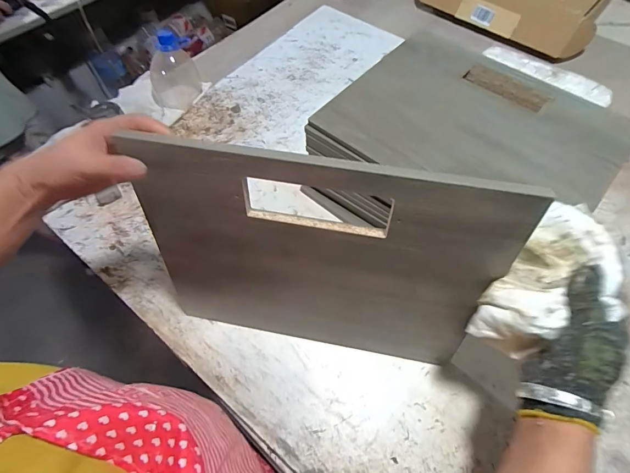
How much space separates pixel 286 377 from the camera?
504 mm

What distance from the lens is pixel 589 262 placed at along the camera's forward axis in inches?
13.06

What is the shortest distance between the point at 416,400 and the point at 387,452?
75mm

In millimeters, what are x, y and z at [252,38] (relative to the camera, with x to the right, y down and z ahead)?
(-166, -523, 973)

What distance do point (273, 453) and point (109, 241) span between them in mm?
432

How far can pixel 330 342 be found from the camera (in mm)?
521

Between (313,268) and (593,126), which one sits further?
(593,126)

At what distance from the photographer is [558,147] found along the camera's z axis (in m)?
0.511

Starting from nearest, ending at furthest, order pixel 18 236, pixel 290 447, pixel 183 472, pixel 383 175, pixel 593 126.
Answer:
pixel 183 472 → pixel 383 175 → pixel 18 236 → pixel 290 447 → pixel 593 126

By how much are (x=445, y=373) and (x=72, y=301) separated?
1562 mm

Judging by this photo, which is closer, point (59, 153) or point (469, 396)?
point (59, 153)

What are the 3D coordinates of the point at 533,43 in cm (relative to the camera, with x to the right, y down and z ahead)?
(49.2, -43.4, 82.8)

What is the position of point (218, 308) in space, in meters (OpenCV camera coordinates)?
(-0.139, 0.104, 0.529)

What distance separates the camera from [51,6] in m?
1.155

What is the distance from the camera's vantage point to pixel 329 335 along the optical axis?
510 millimetres

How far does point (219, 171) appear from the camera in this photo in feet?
1.097

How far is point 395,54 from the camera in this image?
0.626 metres

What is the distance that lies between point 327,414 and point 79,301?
1.443 m

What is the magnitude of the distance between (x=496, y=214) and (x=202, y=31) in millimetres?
1780

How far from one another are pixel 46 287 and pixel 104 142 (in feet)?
4.946

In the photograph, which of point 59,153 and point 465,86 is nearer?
point 59,153

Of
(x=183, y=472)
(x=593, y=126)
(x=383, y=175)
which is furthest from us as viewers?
(x=593, y=126)

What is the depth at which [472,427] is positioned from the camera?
470 mm
